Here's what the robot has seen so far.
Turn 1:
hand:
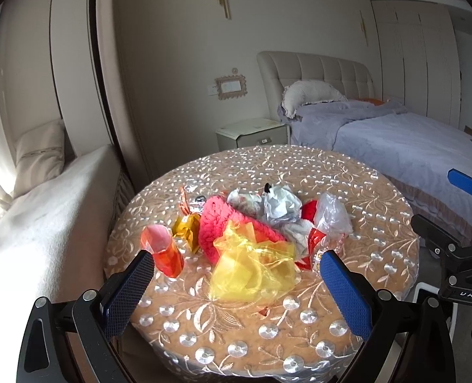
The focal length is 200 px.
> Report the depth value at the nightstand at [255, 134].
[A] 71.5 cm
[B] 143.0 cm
[B]
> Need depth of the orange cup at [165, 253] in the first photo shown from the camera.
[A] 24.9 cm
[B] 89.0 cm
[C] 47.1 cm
[A]
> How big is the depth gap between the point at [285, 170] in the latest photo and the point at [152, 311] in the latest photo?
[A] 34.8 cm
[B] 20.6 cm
[A]
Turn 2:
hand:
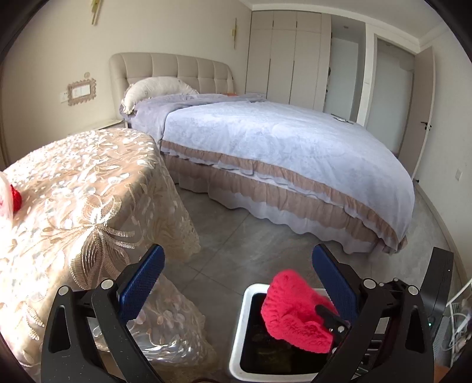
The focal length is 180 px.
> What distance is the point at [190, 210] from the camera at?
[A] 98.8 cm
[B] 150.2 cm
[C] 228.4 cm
[A]
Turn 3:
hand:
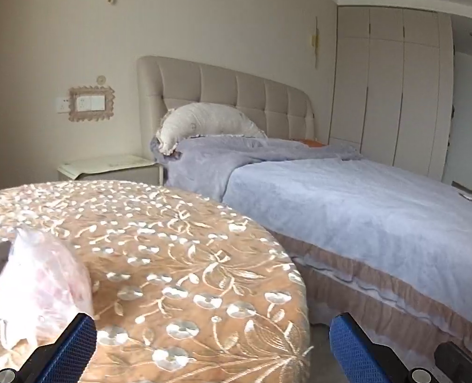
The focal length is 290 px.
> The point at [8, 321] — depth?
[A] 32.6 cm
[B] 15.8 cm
[B]
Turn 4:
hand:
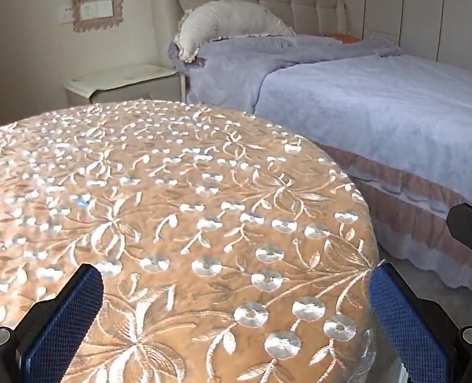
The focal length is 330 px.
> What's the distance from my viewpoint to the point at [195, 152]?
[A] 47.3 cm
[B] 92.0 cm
[A]
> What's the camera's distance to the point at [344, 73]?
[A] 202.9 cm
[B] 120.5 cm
[B]
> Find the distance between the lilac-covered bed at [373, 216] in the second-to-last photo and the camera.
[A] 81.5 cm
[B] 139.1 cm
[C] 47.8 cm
[A]
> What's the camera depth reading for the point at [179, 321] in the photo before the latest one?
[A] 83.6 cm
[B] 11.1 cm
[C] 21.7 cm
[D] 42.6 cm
[C]
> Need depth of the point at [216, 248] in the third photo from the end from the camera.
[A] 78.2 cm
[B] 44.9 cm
[A]
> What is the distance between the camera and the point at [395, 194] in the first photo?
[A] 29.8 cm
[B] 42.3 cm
[B]
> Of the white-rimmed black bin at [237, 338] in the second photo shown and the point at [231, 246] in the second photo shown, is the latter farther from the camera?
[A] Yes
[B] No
[A]
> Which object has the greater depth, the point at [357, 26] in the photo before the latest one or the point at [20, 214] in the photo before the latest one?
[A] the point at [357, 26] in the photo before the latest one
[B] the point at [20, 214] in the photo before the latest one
[A]
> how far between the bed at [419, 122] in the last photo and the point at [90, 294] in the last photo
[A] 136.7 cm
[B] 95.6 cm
[B]
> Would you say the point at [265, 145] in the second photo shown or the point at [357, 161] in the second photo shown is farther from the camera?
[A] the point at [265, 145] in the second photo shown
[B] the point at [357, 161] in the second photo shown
[A]
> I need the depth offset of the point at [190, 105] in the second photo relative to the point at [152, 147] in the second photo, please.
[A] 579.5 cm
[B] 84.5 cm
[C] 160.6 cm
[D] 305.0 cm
[B]
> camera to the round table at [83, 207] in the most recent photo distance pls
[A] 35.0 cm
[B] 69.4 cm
[A]
